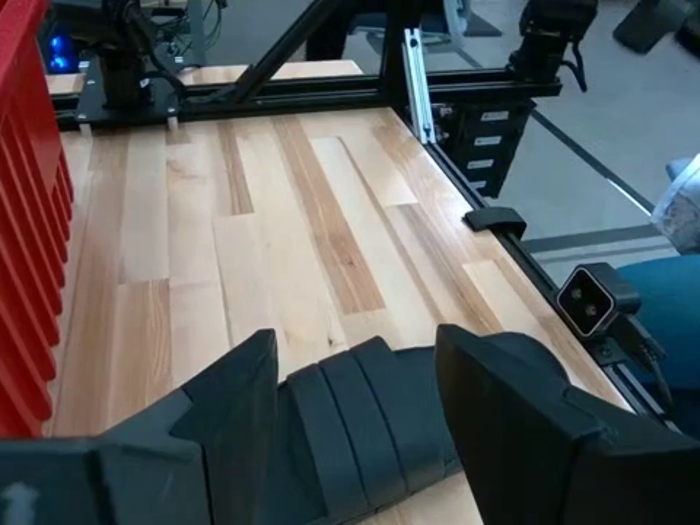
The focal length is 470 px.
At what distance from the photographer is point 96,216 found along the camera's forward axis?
0.468 metres

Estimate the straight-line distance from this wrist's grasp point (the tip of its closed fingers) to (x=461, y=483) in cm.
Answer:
24.3

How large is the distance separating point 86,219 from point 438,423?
1.294 feet

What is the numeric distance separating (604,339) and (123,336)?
388 mm

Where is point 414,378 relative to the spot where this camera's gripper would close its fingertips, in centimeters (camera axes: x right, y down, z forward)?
(3.7, 5.2, 18.8)

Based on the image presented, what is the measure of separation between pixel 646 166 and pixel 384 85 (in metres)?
2.313

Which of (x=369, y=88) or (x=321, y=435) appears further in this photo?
(x=369, y=88)

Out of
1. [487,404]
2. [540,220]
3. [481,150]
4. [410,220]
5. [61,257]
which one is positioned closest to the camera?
[487,404]

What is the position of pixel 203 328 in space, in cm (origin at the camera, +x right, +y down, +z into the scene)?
(-12.0, 5.4, 37.8)

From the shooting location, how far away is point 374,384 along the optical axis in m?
0.291

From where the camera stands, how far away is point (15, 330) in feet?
0.805

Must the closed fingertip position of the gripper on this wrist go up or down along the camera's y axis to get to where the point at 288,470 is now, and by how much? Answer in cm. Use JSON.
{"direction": "down", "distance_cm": 10.7}

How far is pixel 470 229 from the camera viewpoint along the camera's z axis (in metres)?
0.504

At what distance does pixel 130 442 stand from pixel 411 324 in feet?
1.172

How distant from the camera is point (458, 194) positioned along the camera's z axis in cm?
55.1

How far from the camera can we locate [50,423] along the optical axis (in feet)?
0.988

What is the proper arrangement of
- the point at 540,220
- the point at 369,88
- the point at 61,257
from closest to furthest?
the point at 61,257, the point at 369,88, the point at 540,220

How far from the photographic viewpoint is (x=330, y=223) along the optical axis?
493mm

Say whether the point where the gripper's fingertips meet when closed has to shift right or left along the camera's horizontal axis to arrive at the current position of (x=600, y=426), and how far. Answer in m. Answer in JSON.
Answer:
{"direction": "right", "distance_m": 0.030}

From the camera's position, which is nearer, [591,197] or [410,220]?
[410,220]

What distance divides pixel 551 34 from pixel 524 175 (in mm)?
1728

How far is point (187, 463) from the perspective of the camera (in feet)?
0.168

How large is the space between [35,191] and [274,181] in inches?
10.40

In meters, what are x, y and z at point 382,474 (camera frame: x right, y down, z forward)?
(0.018, 0.120, 0.266)

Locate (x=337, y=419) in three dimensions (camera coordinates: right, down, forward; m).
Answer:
(-0.008, 0.093, 0.278)

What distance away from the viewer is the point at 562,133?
8.776ft

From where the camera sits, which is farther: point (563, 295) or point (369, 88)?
point (369, 88)
